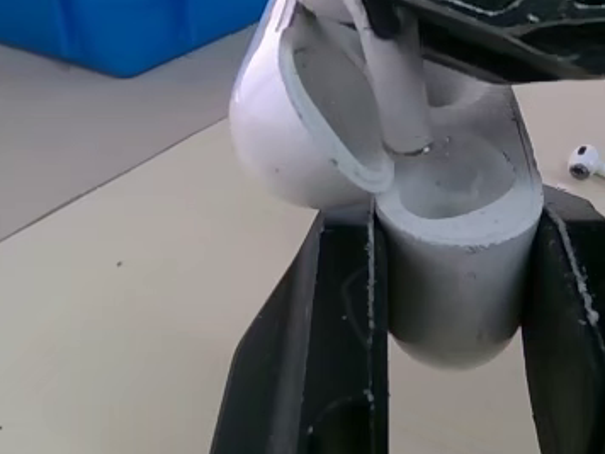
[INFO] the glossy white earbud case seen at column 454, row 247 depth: 7.1 centimetres.
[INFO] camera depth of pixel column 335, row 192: 7.3 centimetres.
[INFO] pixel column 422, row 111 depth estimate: 7.5 centimetres.
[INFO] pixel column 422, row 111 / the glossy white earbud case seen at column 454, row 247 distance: 1.6 centimetres.
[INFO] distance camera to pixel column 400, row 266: 7.6 centimetres.
